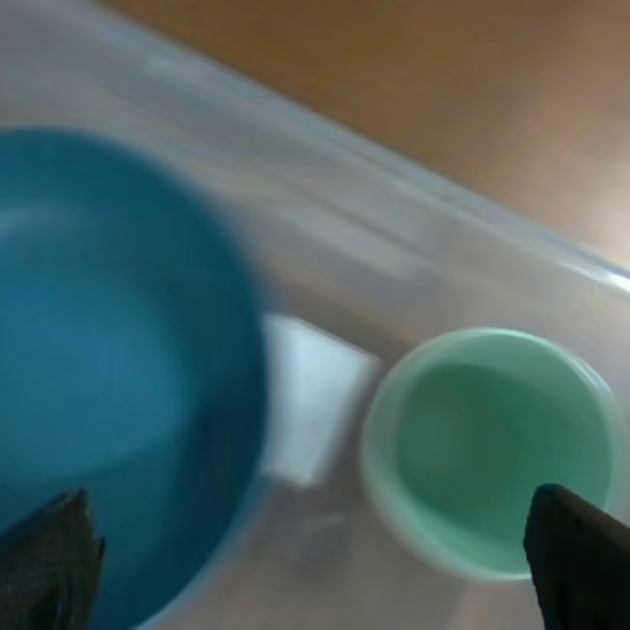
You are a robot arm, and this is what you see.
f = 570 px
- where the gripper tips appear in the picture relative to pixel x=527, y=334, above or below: below
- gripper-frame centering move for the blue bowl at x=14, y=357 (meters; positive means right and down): [-0.14, 0.06]
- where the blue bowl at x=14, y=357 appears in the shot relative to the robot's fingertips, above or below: above
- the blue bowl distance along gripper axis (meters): 0.15
